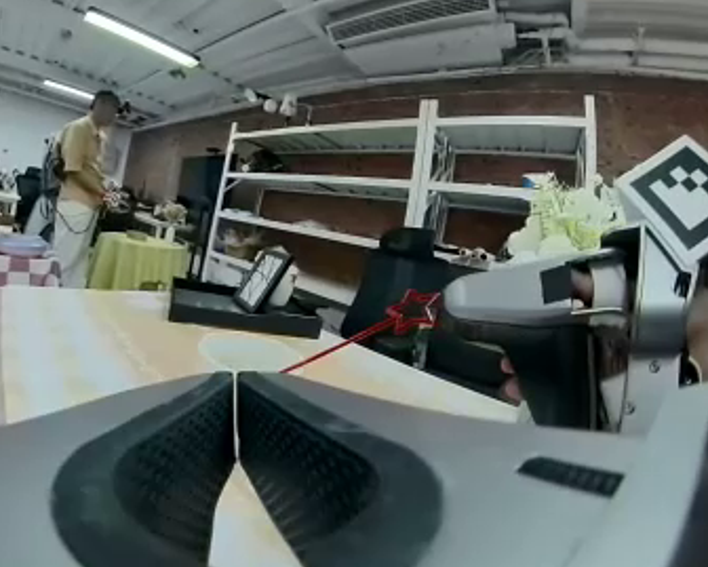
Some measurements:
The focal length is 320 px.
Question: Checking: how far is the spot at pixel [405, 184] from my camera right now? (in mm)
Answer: about 2147 mm

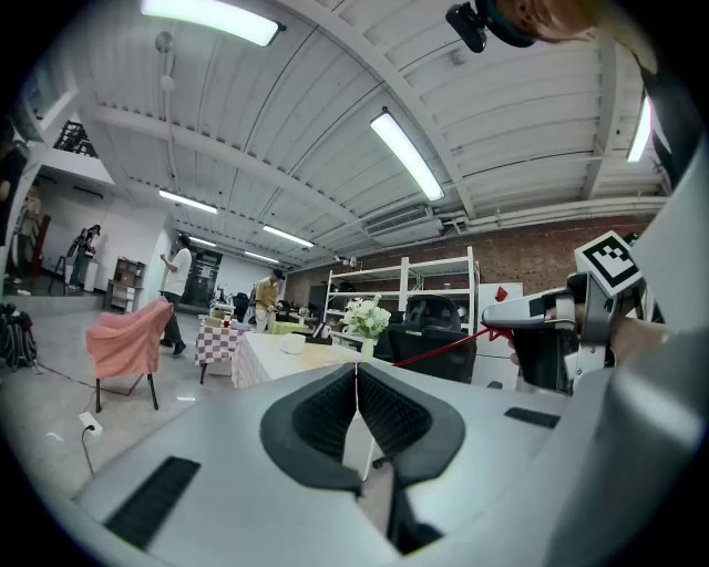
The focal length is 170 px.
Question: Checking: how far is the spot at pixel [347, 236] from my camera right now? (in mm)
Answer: about 4018 mm

